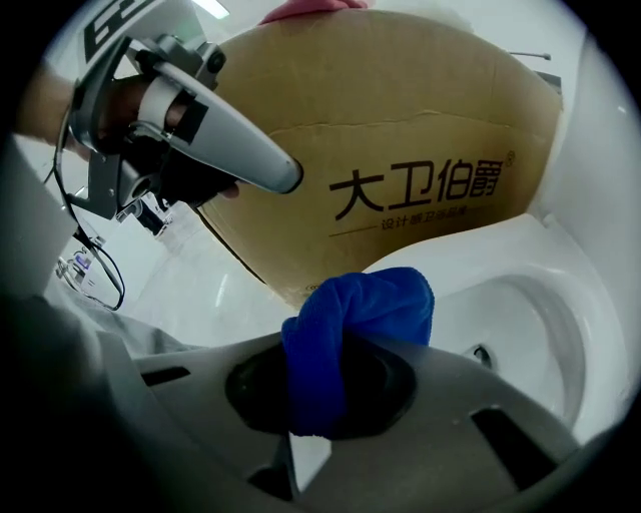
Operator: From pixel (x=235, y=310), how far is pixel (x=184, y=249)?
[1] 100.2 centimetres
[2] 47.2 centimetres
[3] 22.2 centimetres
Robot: [1] 100.2 centimetres
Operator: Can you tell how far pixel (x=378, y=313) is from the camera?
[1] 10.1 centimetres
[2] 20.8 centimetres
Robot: [1] 10.1 centimetres
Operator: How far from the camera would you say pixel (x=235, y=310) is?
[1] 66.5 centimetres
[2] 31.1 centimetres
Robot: [1] 66.5 centimetres
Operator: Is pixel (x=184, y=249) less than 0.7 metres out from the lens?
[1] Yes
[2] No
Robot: [2] No
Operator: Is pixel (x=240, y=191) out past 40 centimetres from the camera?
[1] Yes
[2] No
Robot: [2] No
